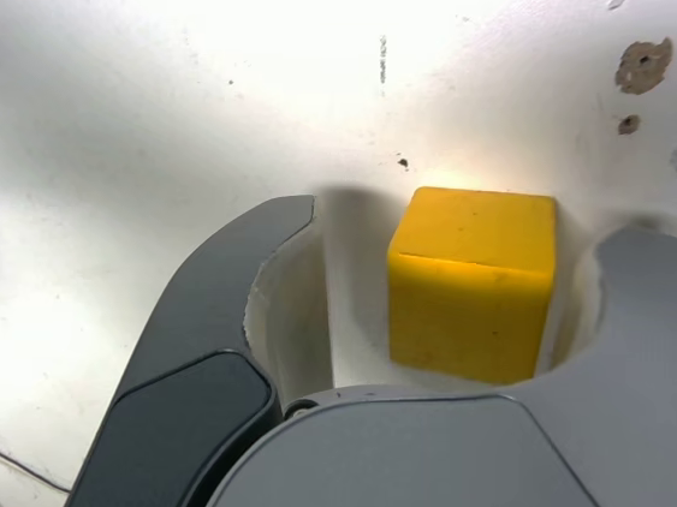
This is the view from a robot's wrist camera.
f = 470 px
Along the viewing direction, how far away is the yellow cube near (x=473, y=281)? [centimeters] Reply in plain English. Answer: The yellow cube near (x=473, y=281) sits 11.6 cm from the camera.
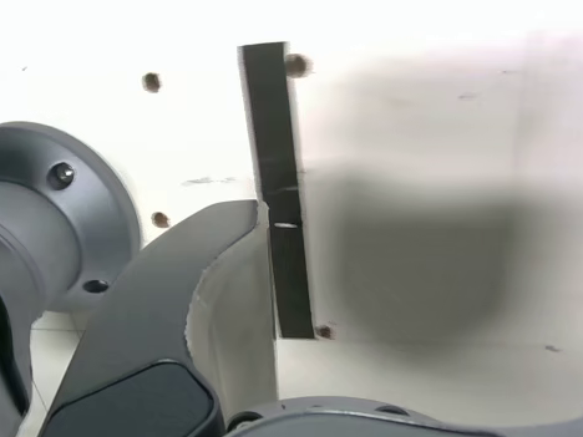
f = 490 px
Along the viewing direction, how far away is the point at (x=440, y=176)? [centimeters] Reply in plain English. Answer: The point at (x=440, y=176) sits 21.4 cm from the camera.
